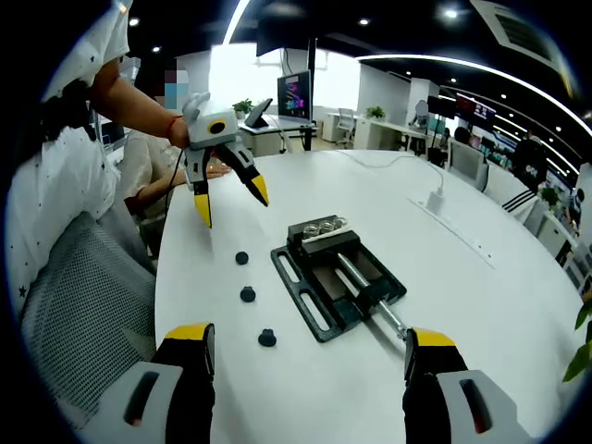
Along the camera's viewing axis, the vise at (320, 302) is 21.8 cm out.
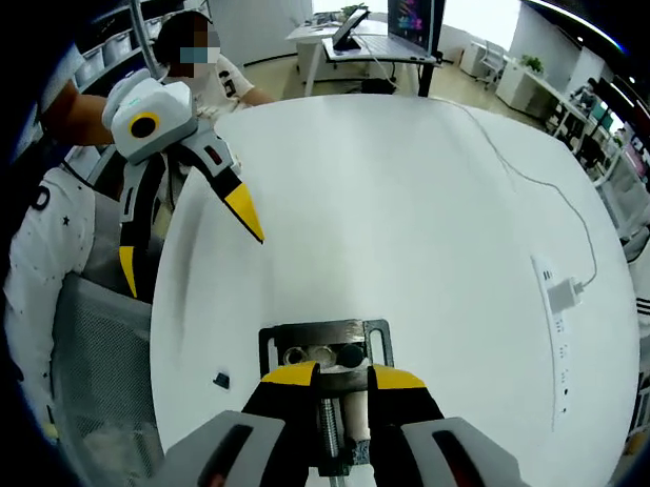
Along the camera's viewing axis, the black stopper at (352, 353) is 14.9 cm out.
